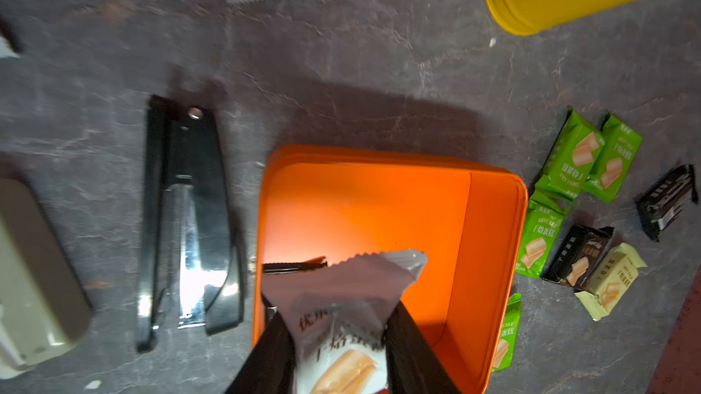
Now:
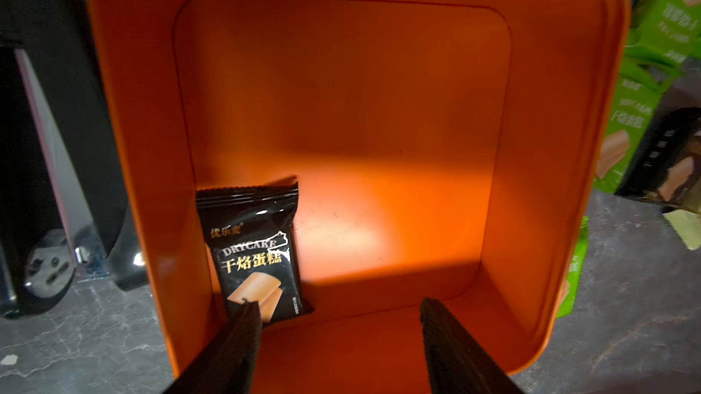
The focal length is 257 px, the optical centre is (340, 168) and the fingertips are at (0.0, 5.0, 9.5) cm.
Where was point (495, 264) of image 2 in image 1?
[455, 326]
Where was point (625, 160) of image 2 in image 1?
[543, 256]
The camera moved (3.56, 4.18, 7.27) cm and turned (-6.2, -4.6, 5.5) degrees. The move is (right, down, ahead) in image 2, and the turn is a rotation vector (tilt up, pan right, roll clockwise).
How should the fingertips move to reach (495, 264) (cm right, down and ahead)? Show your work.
Match in image 1: (455, 326)
Lens distortion: small, but non-square pixels can throw off triangulation
Estimated depth ≈ 17.7 cm
Right of the camera ≈ 10.7 cm
Down from the camera ≈ 6.2 cm
Offset = (right, down, depth) − fingertips = (10.7, 6.2, 17.7) − (0.0, 5.0, 9.5) = (10.7, 1.2, 8.2) cm
Between the fingers? no
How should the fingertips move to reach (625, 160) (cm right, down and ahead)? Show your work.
Match in image 1: (543, 256)
Lens distortion: small, but non-square pixels can throw off triangulation
Estimated depth ≈ 18.0 cm
Right of the camera = (x − centre x) × depth ÷ focal length = (625 − 340) × 18.0 ÷ 257 = 20.0 cm
Down from the camera = (y − centre y) × depth ÷ focal length = (160 − 168) × 18.0 ÷ 257 = -0.6 cm
Offset = (right, down, depth) − fingertips = (20.0, -0.6, 18.0) − (0.0, 5.0, 9.5) = (20.0, -5.6, 8.5) cm
Between the fingers? no
